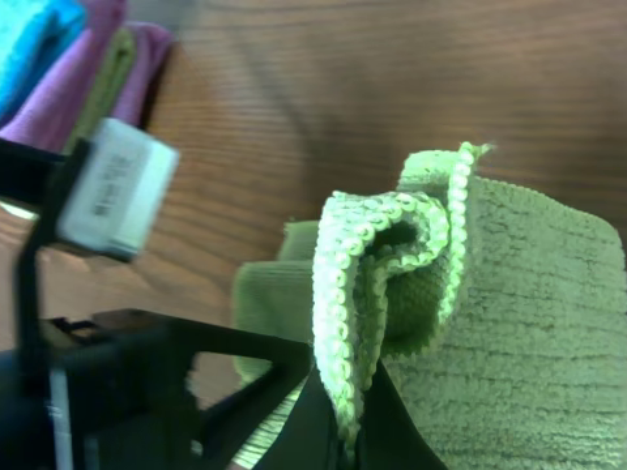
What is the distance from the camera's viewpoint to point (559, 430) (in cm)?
11.1

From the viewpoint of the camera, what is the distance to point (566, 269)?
0.386 ft

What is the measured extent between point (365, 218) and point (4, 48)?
31.1 cm

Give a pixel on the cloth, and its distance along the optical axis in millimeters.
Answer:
(378,248), 88 millimeters

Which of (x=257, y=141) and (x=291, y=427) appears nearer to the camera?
(x=291, y=427)

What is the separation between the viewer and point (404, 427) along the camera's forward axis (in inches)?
2.46

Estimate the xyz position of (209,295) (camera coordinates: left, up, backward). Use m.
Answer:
(0.062, -0.037, -0.260)

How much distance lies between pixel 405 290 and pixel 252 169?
0.20 m

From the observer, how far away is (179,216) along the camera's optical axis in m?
0.29

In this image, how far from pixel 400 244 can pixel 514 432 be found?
63mm

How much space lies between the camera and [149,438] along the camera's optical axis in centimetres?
12.5

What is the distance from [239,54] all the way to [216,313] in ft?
0.60

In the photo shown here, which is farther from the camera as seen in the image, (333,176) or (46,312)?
(46,312)

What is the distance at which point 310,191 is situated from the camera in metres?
0.24

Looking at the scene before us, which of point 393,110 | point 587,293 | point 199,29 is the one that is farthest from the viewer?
point 199,29

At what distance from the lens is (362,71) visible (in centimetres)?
24.3

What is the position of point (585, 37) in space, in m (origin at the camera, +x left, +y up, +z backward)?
(-0.123, 0.089, -0.181)

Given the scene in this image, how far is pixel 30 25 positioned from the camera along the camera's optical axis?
276mm
